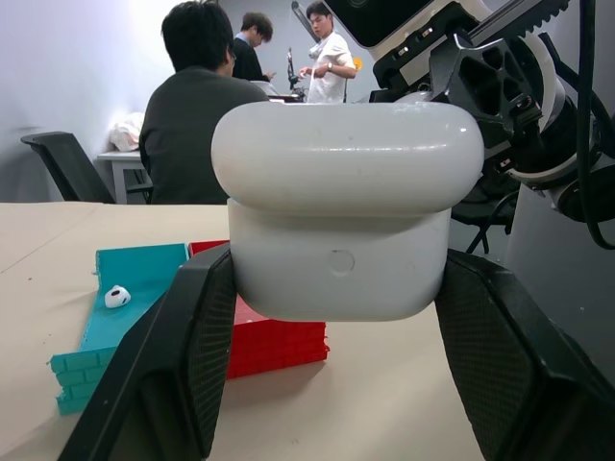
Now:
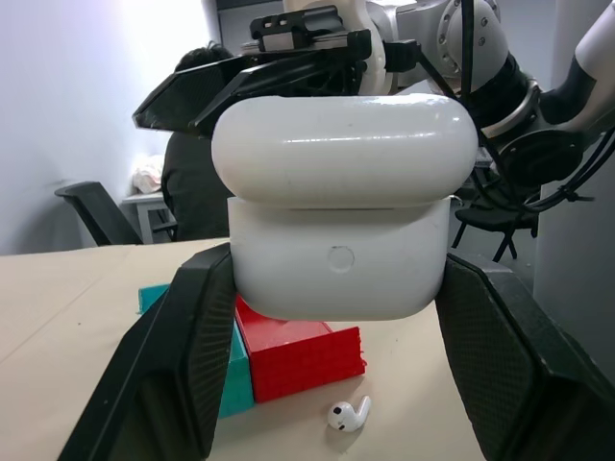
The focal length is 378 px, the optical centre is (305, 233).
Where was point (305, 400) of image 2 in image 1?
[260, 381]
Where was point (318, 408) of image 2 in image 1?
[273, 391]
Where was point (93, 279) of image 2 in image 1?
[53, 234]
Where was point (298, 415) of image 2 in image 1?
[251, 397]
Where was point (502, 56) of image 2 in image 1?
moved
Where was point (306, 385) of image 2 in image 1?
[263, 367]
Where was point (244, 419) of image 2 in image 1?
hidden
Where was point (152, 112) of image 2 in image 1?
moved
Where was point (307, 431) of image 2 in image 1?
[258, 415]
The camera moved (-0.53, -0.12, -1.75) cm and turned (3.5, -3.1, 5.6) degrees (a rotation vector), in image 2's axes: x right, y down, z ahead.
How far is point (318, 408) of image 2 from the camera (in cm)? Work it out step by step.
Same point in image 1: (273, 391)
Lens distortion: small
Corrected for the turn = (273, 391) rotated by (-3.5, 3.1, -5.6) degrees = (310, 420)
Shift in y = 420 - 408 = 12 px
Pixels from centre = 420 - 233 = 187 px
Depth = (focal length * move down - pixels from centre * move ahead) / shift = (378 * (-0.12) - 187 * (-1.75)) / 12 = (-45.36 - (-327.25)) / 12 = 281.89 / 12 = 23.5 cm
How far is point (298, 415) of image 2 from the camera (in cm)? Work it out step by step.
Same point in image 1: (251, 397)
Lens distortion: small
Corrected for the turn = (251, 397) rotated by (-3.5, 3.1, -5.6) degrees = (288, 428)
Shift in y = 428 - 415 = 13 px
Pixels from centre = 428 - 233 = 195 px
Depth = (focal length * move down - pixels from centre * move ahead) / shift = (378 * (-0.12) - 195 * (-1.75)) / 13 = (-45.36 - (-341.25)) / 13 = 295.89 / 13 = 22.8 cm
